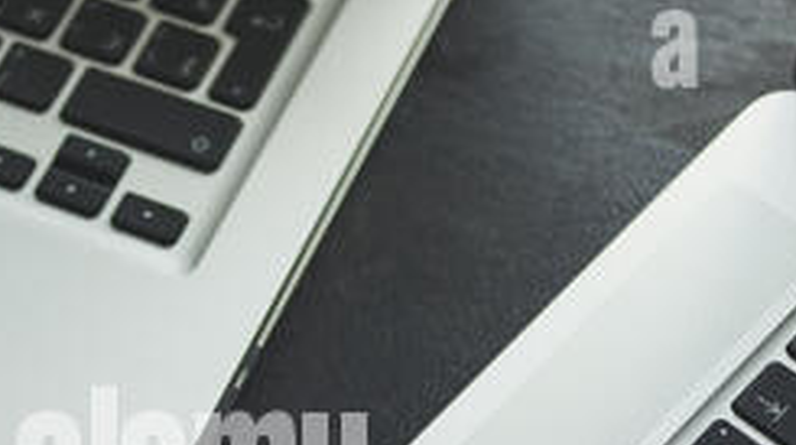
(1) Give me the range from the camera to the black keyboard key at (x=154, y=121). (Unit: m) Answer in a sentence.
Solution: The camera's distance to the black keyboard key at (x=154, y=121) comes out to 0.605m.
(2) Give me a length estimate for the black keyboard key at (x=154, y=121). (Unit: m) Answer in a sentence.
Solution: The maximum extent of the black keyboard key at (x=154, y=121) is roughly 0.038m.
